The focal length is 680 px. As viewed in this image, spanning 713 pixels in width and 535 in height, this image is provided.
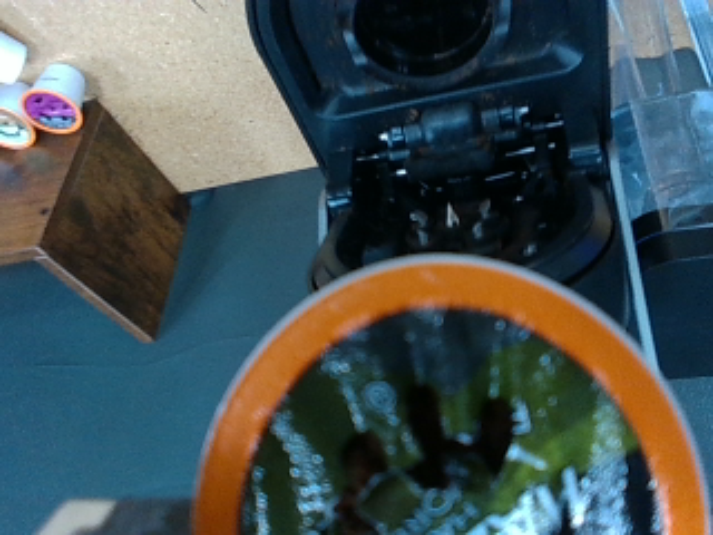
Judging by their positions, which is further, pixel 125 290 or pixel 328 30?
pixel 125 290

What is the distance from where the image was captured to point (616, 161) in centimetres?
25.4

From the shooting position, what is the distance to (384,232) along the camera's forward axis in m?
0.26

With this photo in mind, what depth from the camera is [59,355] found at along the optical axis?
66.6 cm

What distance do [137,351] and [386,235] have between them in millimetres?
452

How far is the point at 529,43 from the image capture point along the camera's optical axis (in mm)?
247

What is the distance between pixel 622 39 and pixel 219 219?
0.44 meters

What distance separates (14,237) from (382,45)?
42.2cm

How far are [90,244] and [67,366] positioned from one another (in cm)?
13.8

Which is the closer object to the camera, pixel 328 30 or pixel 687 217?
pixel 328 30

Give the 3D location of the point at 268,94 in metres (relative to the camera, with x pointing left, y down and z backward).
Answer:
(0.091, -0.156, -0.620)

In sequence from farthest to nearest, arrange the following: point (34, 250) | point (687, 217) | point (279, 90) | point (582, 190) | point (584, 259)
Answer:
point (34, 250)
point (687, 217)
point (279, 90)
point (582, 190)
point (584, 259)

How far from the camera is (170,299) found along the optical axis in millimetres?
671

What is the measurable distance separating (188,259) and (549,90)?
19.99 inches

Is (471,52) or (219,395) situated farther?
(219,395)

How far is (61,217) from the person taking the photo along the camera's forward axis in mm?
567

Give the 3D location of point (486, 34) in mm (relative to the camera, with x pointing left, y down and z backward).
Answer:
(-41, -81, -239)

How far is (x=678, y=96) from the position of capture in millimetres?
369

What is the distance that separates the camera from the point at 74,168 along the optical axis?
0.59 meters

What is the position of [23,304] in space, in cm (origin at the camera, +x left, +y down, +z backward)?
(35.8, 4.0, -71.4)

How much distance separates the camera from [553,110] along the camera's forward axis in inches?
10.33

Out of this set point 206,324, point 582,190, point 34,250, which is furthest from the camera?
point 206,324

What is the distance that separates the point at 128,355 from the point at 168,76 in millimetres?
258
